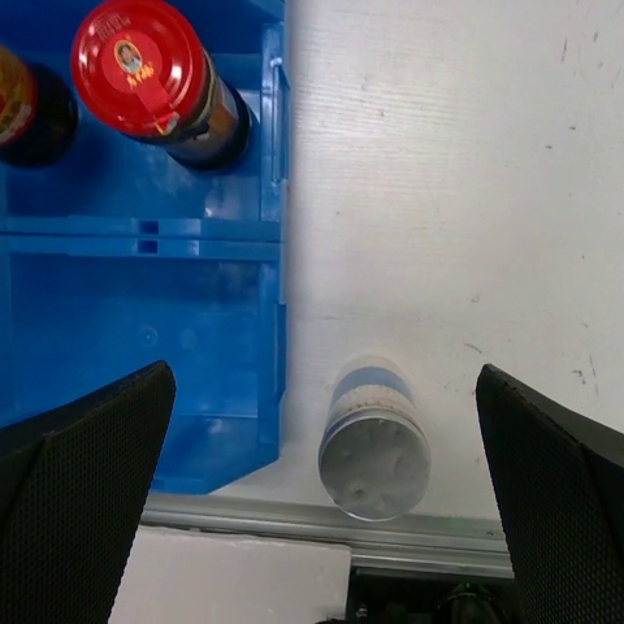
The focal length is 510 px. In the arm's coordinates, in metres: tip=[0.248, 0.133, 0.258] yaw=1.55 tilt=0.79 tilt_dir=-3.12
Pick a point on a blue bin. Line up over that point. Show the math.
Blue bin: pixel (160, 246)
Where the gripper would land: (351, 309)
Offset right in the picture: about -0.104 m
Offset up in the picture: about 0.043 m
Picture right, in the arm's axes = (cos(yaw), sin(yaw)) = (cos(1.55), sin(1.55)) = (0.021, 1.000)
Picture up, in the arm's axes = (-sin(yaw), cos(yaw)) = (-1.000, 0.021)
Move = offset right * picture right + offset up * picture up = -0.104 * (0.021, 1.000) + 0.043 * (-1.000, 0.021) = (-0.045, -0.103) m
New position = tip + move = (0.248, 0.133) + (-0.045, -0.103) = (0.203, 0.030) m
Distance to move = sqrt((-0.045)^2 + (-0.103)^2) = 0.112 m
Already lined up (within 0.02 m)? 0.112 >= 0.02, so no
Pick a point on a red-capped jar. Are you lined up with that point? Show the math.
Red-capped jar: pixel (146, 78)
Where the gripper would land: (351, 309)
Offset right in the picture: about -0.097 m
Offset up in the picture: about 0.123 m
Picture right, in the arm's axes = (cos(yaw), sin(yaw)) = (cos(1.55), sin(1.55)) = (0.021, 1.000)
Picture up, in the arm's axes = (-sin(yaw), cos(yaw)) = (-1.000, 0.021)
Move = offset right * picture right + offset up * picture up = -0.097 * (0.021, 1.000) + 0.123 * (-1.000, 0.021) = (-0.125, -0.094) m
New position = tip + move = (0.248, 0.133) + (-0.125, -0.094) = (0.123, 0.039) m
Distance to move = sqrt((-0.125)^2 + (-0.094)^2) = 0.156 m
Lined up (within 0.02 m)? 0.156 >= 0.02, so no
